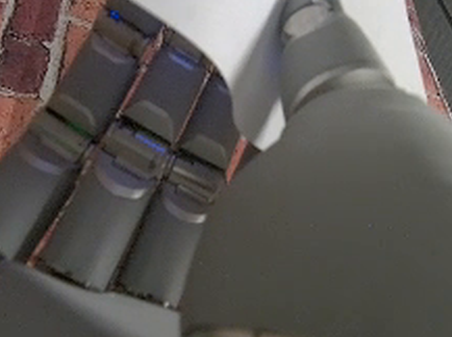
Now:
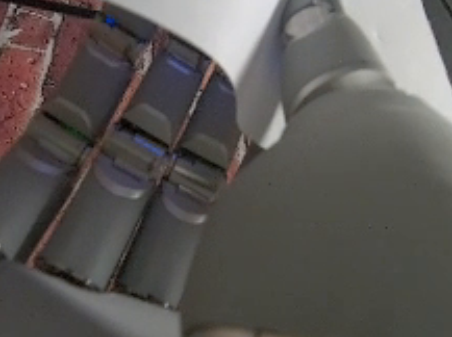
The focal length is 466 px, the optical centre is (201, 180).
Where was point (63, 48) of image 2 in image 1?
[28, 0]
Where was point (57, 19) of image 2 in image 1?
out of view
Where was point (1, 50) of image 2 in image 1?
out of view
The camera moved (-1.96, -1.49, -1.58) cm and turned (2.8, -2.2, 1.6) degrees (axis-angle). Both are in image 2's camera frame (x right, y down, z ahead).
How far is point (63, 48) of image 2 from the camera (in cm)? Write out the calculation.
Same point in image 1: (28, 0)
Lens distortion: small, but non-square pixels can throw off triangulation
Depth ≈ 66.8 cm
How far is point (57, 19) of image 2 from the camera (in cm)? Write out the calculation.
Same point in image 1: out of view, so can't triangulate
Depth ≈ 71.0 cm
